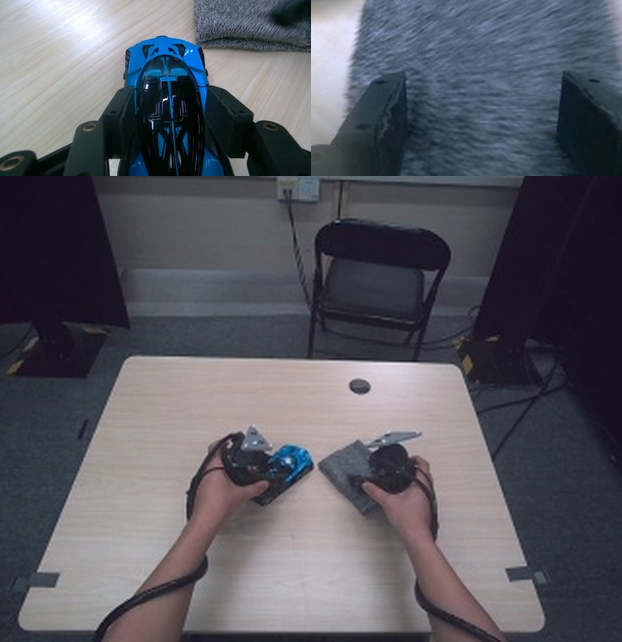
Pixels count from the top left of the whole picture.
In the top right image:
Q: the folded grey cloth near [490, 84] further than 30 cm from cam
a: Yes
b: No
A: b
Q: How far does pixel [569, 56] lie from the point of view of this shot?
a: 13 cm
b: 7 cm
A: a
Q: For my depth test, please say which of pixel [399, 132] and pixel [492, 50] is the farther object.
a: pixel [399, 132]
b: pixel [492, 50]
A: b
